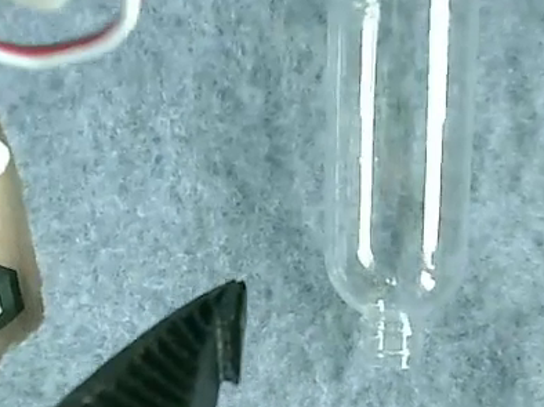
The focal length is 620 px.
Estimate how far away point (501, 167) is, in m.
0.204
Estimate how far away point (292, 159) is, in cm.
19.7
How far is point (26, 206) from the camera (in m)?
0.191
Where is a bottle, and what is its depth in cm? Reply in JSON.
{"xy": [401, 22], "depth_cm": 19.6}
